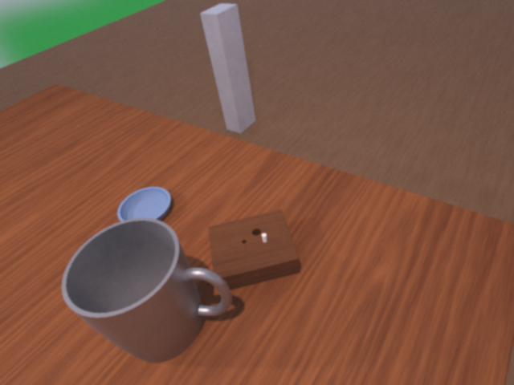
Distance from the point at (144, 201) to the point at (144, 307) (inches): 10.8
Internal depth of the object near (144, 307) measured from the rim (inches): 4.3
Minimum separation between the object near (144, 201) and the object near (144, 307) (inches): 3.9
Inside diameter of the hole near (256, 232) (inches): 0.4
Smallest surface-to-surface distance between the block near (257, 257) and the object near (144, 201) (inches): 3.3
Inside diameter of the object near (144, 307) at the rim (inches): 3.6
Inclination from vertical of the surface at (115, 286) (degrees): 5
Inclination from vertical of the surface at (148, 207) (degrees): 90
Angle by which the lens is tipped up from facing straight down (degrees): 47
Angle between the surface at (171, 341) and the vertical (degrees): 6
